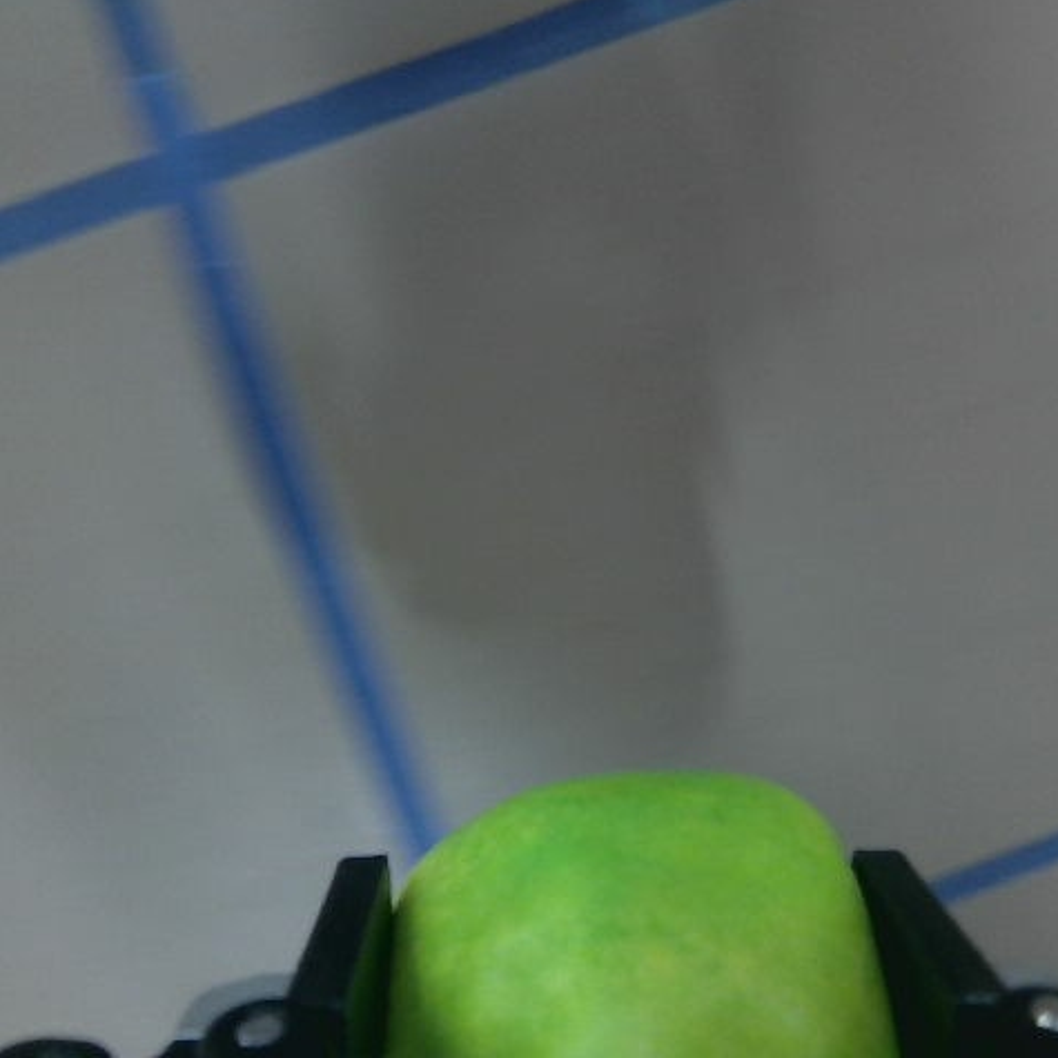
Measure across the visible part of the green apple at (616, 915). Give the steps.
Real size ~ 6.6 cm
Edge pixels: (395, 915), (865, 915)
Apparent size = 865 - 395 = 470 px
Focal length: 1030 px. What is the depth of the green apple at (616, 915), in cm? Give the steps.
Depth = focal length * real size / apparent size = 1030 * 6.6 / 470 = 14.5 cm
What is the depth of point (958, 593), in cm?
25.7
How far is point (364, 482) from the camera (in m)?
0.232
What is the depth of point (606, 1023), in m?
0.126
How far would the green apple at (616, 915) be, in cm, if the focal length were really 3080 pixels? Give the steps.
Depth = focal length * real size / apparent size = 3080 * 6.6 / 470 = 43.3 cm
